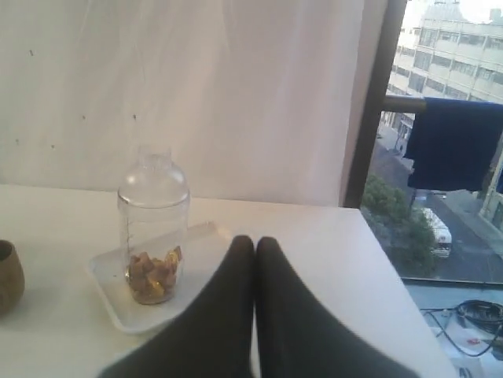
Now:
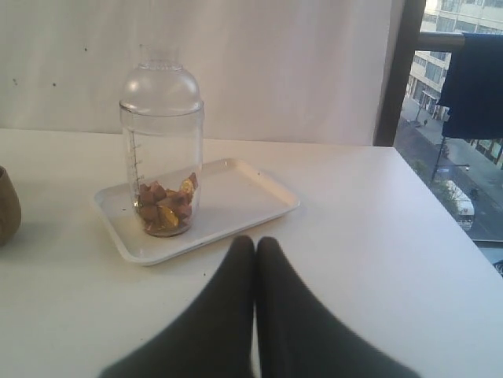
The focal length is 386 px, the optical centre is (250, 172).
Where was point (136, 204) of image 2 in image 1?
[127, 274]
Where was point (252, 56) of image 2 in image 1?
[234, 128]
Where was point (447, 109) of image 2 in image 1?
[412, 161]
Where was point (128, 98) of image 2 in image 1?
[126, 190]
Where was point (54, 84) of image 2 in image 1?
[53, 146]
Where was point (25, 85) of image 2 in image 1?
[25, 146]
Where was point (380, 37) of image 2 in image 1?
[345, 117]
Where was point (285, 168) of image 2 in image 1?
[261, 230]
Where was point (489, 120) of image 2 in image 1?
[451, 172]
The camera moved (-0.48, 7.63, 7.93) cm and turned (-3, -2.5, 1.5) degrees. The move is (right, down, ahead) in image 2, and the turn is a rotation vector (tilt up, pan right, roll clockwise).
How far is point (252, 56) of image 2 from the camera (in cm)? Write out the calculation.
In image 1: (234, 128)
Lens distortion: small
Corrected for the turn = (234, 128) rotated by (3, 2.5, -1.5) degrees = (249, 108)
Disparity in y = 108 - 56 = 52 px
Pixels from centre = 108 - 172 = -64 px
Depth = (focal length * move down - pixels from centre * move ahead) / disparity = (386 * 7.63 - (-64) * 7.93) / 52 = (2945.18 - (-507.52)) / 52 = 3452.7 / 52 = 66.4 cm
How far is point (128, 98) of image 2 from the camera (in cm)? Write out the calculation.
In image 1: (126, 190)
Lens distortion: small
Corrected for the turn = (126, 190) rotated by (3, 2.5, -1.5) degrees = (145, 173)
Disparity in y = 173 - 98 = 75 px
Pixels from centre = 173 - 172 = 1 px
Depth = (focal length * move down - pixels from centre * move ahead) / disparity = (386 * 7.63 - 1 * 7.93) / 75 = (2945.18 - 7.93) / 75 = 2937.25 / 75 = 39.2 cm
